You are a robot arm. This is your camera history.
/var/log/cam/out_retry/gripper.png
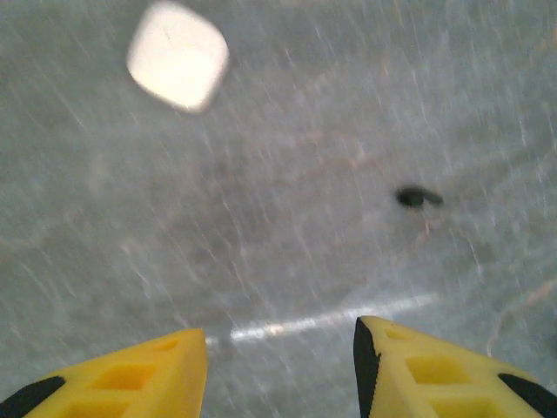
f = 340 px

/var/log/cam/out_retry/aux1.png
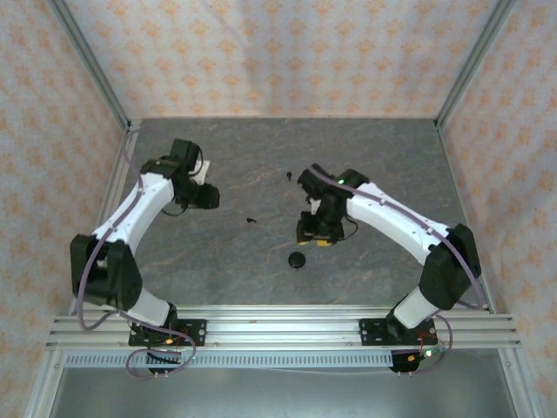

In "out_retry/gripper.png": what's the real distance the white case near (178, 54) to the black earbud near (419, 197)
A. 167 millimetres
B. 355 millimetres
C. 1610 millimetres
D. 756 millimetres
A.
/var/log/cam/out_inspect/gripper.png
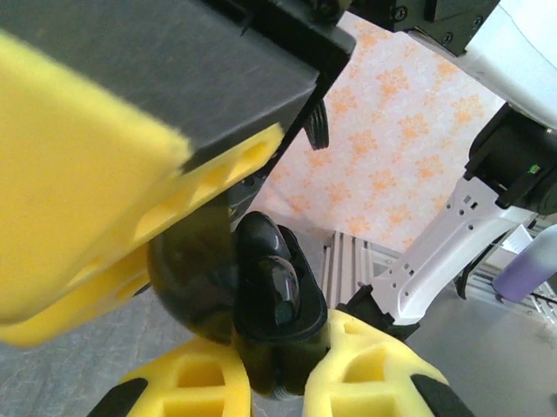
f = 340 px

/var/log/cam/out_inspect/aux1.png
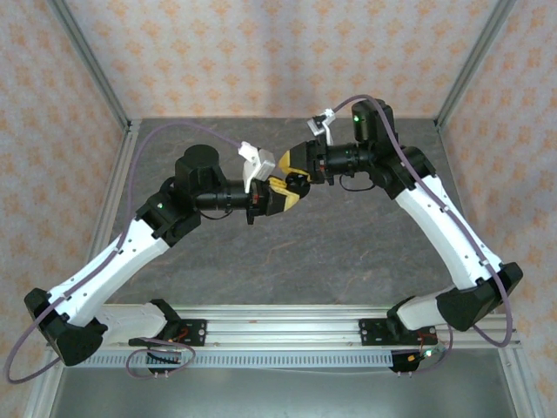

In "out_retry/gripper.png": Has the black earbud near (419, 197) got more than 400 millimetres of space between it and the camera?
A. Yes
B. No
B.
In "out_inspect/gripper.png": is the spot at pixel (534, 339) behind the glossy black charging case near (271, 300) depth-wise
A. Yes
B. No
A.
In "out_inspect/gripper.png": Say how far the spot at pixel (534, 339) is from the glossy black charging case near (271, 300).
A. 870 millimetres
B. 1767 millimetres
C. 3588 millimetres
A.
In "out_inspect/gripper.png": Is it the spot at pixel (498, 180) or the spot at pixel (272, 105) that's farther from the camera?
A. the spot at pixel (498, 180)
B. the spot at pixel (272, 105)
A.
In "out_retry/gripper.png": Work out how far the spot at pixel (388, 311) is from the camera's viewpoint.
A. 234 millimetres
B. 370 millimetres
A.
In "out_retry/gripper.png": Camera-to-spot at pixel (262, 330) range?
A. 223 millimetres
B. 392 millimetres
A.
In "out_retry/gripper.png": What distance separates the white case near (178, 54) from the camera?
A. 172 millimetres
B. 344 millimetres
A.
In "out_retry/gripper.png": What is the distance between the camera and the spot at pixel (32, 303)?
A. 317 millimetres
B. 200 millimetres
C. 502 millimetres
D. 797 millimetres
B.
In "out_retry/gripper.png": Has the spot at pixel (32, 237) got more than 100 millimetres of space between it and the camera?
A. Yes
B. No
A.
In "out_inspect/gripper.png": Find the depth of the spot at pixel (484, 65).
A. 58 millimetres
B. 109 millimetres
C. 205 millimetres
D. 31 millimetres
C.
